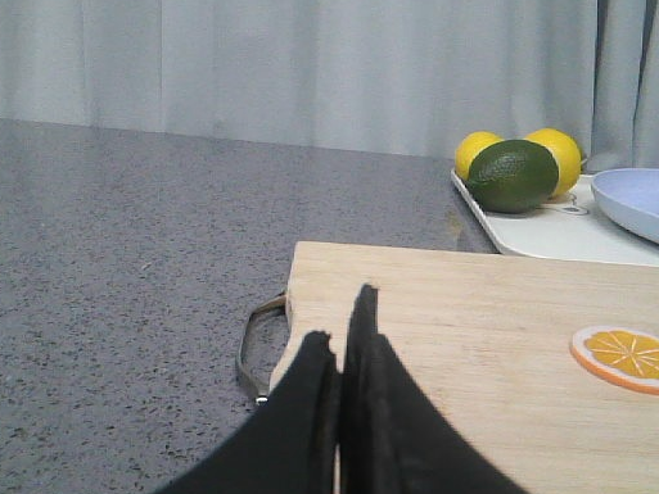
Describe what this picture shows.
Dark gripper fingers reach over a pale board with a metal handle and a picture of an orange citrus slice, on a speckled dark grey surface, with yellow and dark green fruit-like items on something white and part of a pale blue dish at the back right.
Which is farther from the spot the photo was taken from, the point at <396, 163> or the metal handle near <258, 340>? Format: JSON
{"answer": "point at <396, 163>"}
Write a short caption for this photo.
A robot gripper's view across a speckled countertop.
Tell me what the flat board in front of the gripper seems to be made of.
It seems to be made of light-coloured wood.
